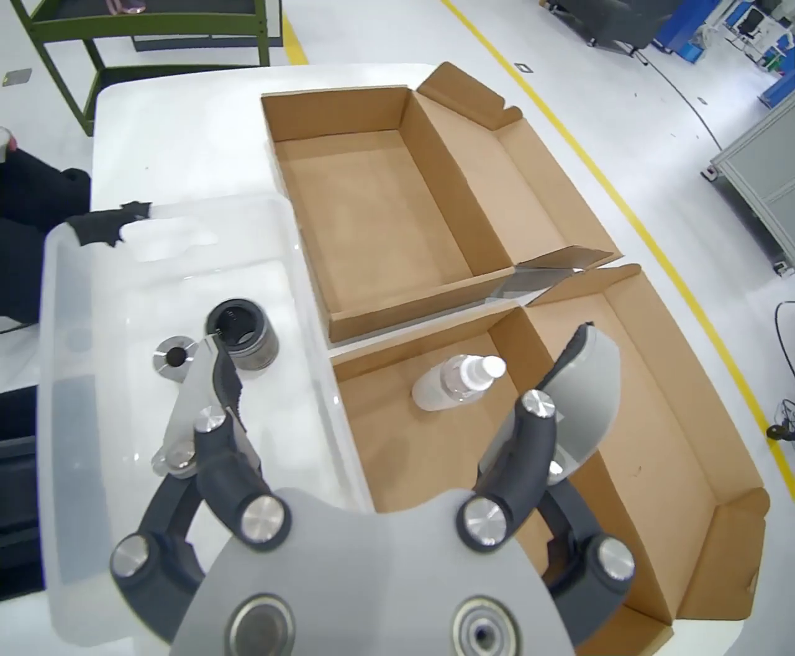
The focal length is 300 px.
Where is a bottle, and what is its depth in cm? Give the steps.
Position in the image: (458, 382)
Edge pixels: (450, 357), (466, 404)
Apparent size = sqrt((466 - 450)^2 + (404 - 357)^2) = 50 px
Actual size ≈ 4.0 cm
Distance = focal length * actual size / apparent size = 300 * 4.0 / 50 = 24.0 cm
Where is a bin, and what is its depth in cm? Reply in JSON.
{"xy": [80, 372], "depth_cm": 23.4}
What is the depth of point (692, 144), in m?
1.98
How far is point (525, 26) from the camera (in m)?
2.14
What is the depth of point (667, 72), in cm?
250.3
